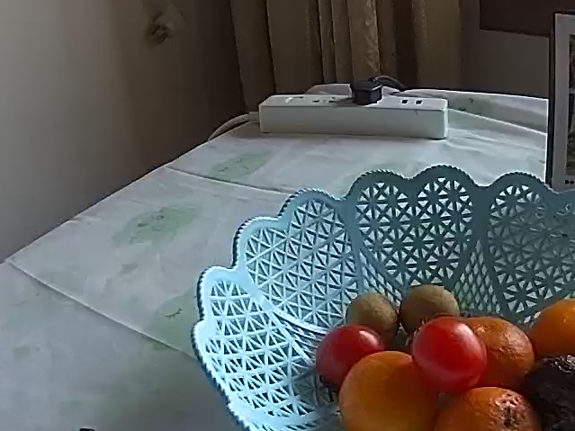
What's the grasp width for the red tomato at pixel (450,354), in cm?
Somewhere near 2.3cm.
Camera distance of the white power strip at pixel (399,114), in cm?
About 50.2cm.
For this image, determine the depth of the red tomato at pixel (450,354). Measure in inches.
The red tomato at pixel (450,354) sits about 7.2in away.
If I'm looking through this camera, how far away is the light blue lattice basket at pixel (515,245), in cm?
The light blue lattice basket at pixel (515,245) sits about 28.6cm away.
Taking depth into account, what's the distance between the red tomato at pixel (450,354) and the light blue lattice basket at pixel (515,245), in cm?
Close to 12.6cm.
